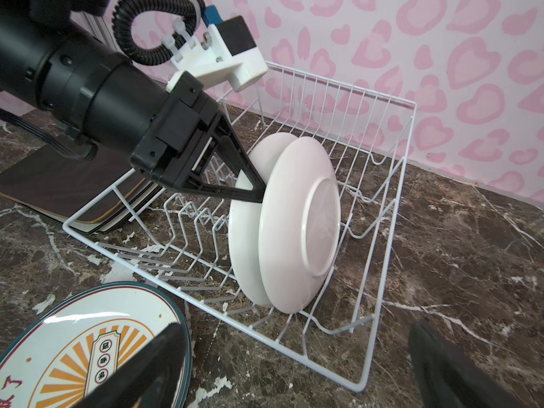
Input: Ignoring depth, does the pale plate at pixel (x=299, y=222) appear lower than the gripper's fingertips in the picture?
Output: No.
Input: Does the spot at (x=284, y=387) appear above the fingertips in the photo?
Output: No.
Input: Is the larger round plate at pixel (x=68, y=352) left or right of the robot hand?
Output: Easy: left.
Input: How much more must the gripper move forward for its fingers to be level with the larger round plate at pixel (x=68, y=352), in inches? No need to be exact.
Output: Around 4 in forward.
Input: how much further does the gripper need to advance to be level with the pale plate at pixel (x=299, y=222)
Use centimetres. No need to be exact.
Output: The pale plate at pixel (x=299, y=222) is 13 cm ahead.
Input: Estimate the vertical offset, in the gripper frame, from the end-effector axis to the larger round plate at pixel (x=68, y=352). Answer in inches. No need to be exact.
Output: For the arm to point straight at the larger round plate at pixel (x=68, y=352), its up/down shift in the end effector's frame is 7 in down.
